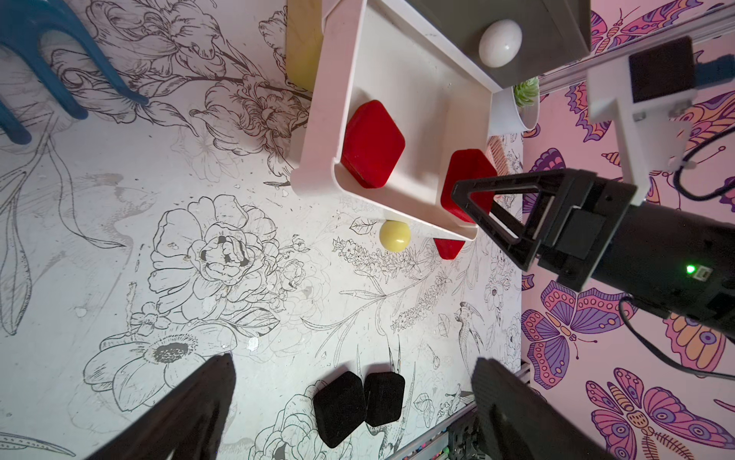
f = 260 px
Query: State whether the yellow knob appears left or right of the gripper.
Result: Right
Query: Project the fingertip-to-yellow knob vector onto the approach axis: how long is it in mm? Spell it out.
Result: One hundred forty-two millimetres
